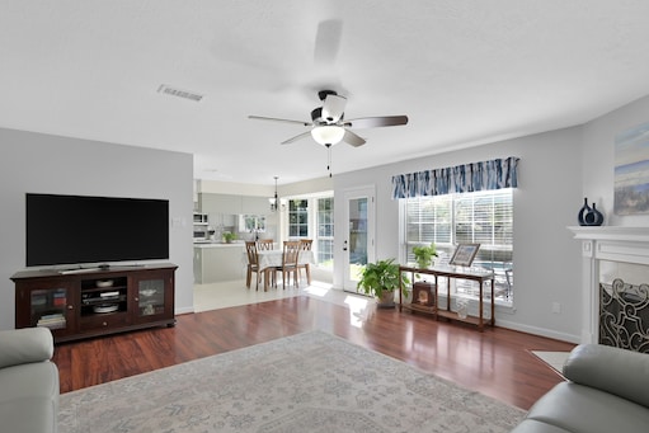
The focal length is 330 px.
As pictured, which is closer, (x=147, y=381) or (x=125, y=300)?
(x=147, y=381)

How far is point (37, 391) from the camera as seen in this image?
1466 millimetres

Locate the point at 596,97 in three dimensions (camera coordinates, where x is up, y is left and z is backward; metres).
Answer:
(1.00, -2.29, -2.81)

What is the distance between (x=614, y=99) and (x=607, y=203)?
981 mm

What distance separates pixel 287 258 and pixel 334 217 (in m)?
1.27

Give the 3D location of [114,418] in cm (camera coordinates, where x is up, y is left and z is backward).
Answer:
(-134, 139, -211)

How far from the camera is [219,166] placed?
599 centimetres

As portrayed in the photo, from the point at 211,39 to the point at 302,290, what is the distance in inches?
203

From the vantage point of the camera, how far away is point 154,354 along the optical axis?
3236mm

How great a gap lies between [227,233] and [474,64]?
23.4ft

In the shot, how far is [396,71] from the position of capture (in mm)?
2379

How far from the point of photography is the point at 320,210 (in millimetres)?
8356

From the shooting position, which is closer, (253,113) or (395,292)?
(253,113)

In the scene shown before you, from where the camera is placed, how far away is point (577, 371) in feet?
5.29

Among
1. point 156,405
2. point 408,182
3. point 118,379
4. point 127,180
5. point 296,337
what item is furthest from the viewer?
point 408,182

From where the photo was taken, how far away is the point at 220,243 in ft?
26.0

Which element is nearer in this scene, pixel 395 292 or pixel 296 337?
pixel 296 337

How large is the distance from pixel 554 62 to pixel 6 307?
222 inches

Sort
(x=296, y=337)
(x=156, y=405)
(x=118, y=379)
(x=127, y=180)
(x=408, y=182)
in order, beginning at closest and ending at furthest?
(x=156, y=405)
(x=118, y=379)
(x=296, y=337)
(x=127, y=180)
(x=408, y=182)

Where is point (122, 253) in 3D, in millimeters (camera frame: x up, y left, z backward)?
(-477, 2581, -4157)

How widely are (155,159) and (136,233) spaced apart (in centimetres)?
106

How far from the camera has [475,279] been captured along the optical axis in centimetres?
410

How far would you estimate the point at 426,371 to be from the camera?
2824mm
